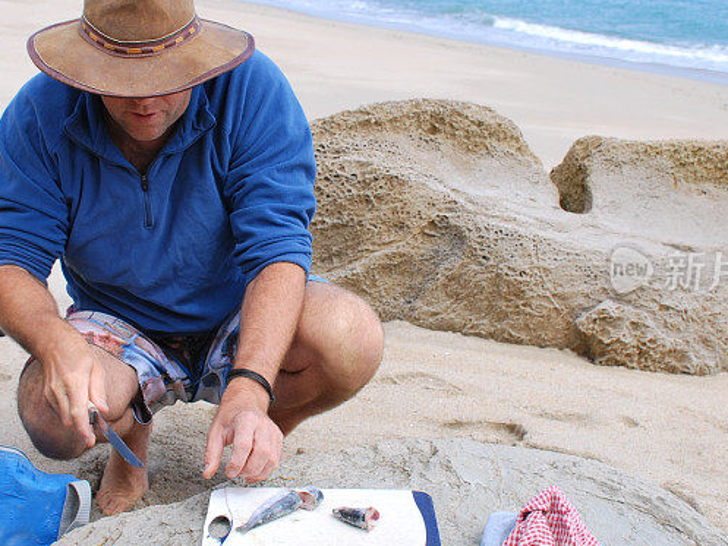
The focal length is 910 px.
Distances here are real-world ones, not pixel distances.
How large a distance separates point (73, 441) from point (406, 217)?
6.48ft

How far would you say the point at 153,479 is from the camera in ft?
8.99

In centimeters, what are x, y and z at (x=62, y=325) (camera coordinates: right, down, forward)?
(-73, 13, 220)

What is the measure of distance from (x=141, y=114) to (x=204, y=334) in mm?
704

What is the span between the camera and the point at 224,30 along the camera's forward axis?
237 cm

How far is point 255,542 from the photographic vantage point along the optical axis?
1.93 m

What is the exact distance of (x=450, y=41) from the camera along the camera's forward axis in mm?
15038

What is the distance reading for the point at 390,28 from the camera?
1673 cm

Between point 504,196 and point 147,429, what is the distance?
2.16m

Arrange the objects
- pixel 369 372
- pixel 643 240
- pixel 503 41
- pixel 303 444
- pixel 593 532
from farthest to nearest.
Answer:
pixel 503 41 > pixel 643 240 > pixel 303 444 > pixel 369 372 > pixel 593 532

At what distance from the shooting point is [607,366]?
376 cm

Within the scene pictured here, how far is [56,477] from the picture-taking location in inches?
89.1

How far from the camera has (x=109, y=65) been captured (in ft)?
6.83

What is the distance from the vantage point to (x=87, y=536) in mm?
2035

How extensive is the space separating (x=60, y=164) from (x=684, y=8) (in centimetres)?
2093

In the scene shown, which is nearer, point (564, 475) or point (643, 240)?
point (564, 475)

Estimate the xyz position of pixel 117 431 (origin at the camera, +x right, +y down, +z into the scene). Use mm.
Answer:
(-643, 413, 2377)

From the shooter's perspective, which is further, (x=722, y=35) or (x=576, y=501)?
(x=722, y=35)

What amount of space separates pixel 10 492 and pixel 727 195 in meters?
3.49

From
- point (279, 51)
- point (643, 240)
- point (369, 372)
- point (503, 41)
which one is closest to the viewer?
point (369, 372)

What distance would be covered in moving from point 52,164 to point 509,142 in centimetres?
266

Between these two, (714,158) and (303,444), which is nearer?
(303,444)

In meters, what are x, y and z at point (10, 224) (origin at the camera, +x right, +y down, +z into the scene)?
(-0.89, -0.12, 2.29)
